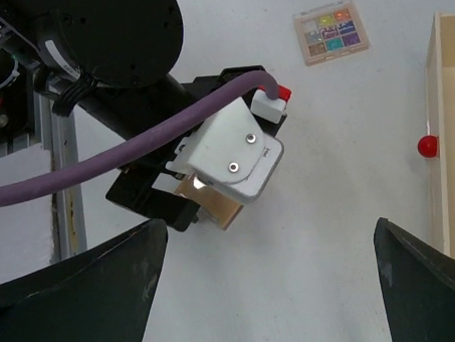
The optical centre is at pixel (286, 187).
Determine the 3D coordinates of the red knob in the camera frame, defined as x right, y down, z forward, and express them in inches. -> [4.7, -1.4, 12.9]
